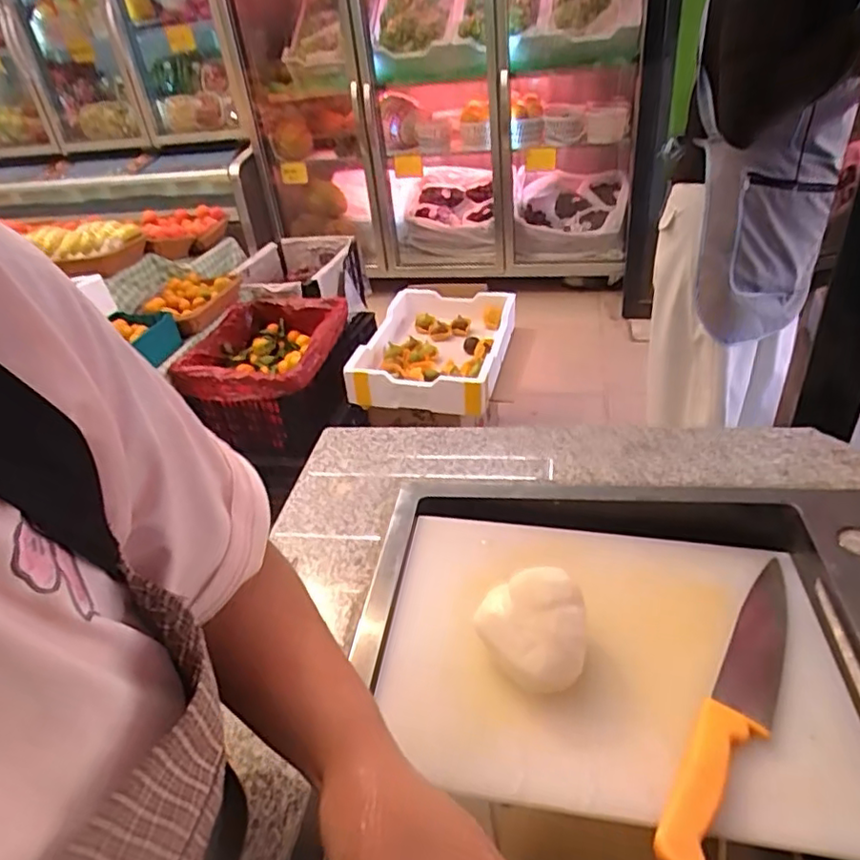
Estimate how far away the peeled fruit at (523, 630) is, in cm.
49.9
